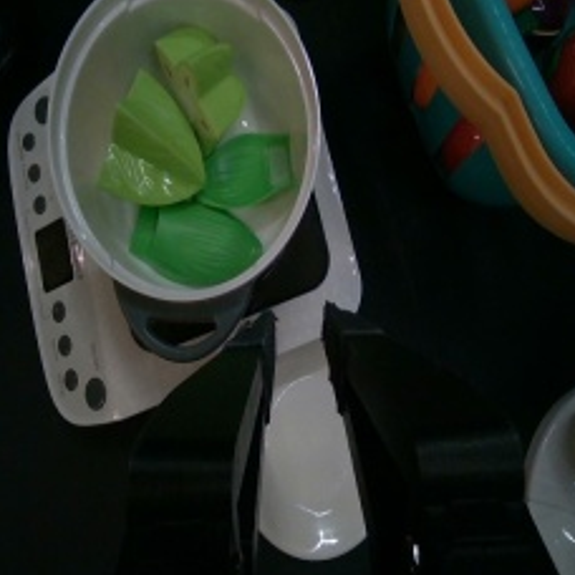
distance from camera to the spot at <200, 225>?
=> Approximately 21.1 centimeters.
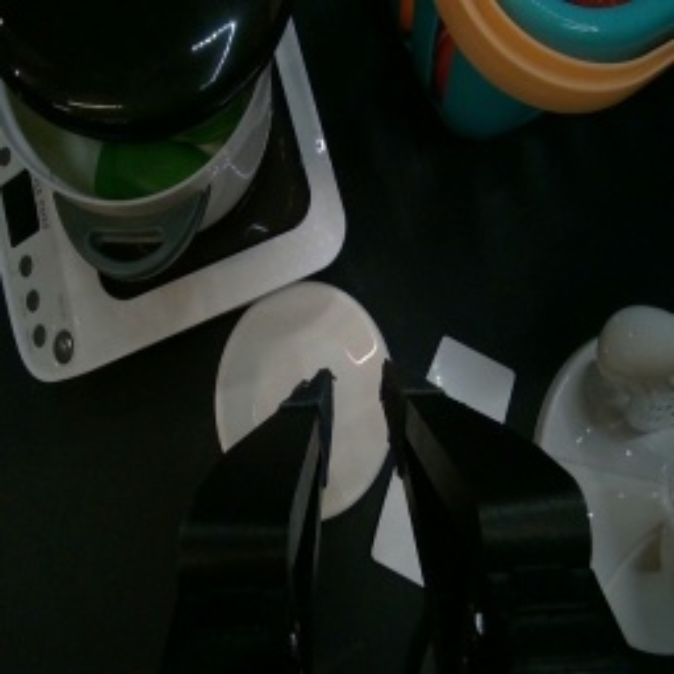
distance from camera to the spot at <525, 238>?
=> Approximately 25.0 centimeters.
